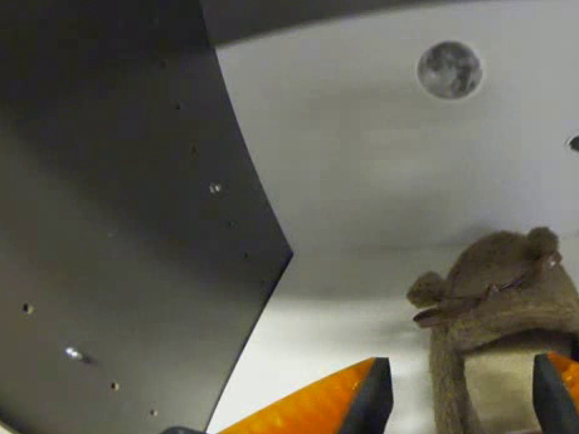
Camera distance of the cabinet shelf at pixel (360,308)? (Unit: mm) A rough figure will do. Approximately 271 millimeters.
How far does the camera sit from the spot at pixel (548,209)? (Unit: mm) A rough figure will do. Approximately 241 millimeters.
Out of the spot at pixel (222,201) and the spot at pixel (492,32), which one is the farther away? The spot at pixel (222,201).
